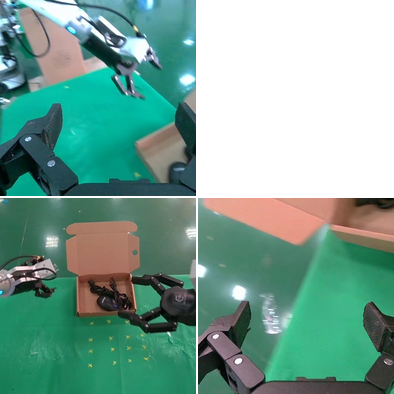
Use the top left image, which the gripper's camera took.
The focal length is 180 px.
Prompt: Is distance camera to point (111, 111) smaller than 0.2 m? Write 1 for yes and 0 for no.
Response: 0

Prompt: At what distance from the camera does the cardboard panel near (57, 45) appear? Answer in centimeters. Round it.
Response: 117 cm

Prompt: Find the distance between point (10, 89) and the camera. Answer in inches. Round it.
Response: 62 in

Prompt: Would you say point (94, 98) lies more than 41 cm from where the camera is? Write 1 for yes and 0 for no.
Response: 1

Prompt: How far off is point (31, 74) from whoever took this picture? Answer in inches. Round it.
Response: 66 in

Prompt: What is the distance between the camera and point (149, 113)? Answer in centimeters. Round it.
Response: 57 cm

